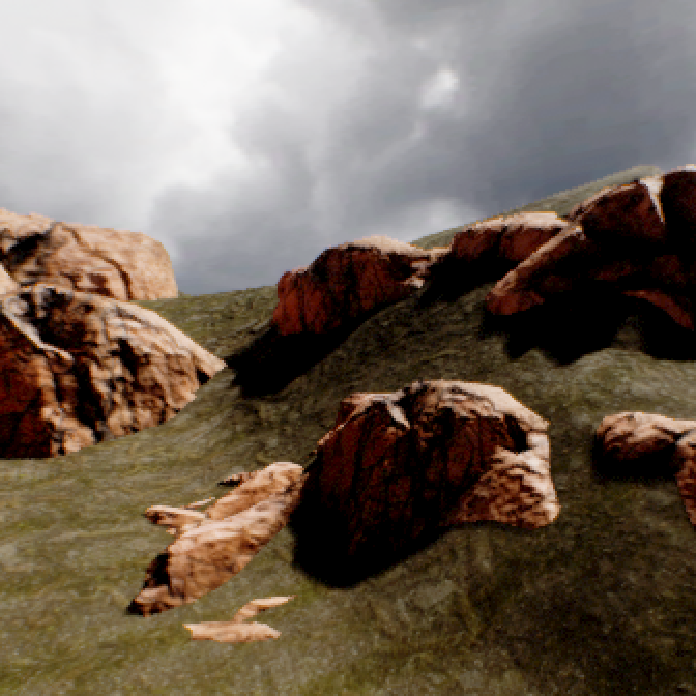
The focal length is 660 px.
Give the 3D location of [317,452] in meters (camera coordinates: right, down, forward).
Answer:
(-0.79, 2.97, 18.27)

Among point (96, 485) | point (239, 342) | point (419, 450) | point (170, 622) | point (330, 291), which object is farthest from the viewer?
point (239, 342)

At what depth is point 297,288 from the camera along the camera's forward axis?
1195 inches

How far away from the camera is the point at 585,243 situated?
68.8ft

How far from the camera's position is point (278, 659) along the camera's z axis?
12.1 metres

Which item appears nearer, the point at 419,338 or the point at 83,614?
the point at 83,614

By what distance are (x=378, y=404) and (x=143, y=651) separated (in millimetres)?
7890

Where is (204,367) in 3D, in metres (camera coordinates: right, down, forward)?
(-5.90, 1.06, 28.99)

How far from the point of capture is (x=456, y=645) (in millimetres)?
11341

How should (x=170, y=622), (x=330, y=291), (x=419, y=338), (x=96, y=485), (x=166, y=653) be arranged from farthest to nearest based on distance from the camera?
1. (x=330, y=291)
2. (x=419, y=338)
3. (x=96, y=485)
4. (x=170, y=622)
5. (x=166, y=653)

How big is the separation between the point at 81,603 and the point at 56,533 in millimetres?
3683

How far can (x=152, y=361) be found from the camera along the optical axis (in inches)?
1051

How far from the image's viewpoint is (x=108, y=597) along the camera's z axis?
14.8m

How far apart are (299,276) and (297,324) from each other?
2.33m

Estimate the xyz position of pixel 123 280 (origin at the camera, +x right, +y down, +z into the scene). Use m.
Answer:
(-18.01, -4.86, 58.63)

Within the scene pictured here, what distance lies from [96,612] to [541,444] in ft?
34.9

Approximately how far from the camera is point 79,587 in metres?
15.3

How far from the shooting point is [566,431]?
49.8 ft

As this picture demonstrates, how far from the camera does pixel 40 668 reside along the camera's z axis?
12.6 m

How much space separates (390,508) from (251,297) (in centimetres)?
2848

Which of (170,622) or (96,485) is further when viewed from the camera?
(96,485)

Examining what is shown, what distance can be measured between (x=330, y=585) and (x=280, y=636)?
174cm

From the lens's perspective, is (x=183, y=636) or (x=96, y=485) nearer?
(x=183, y=636)
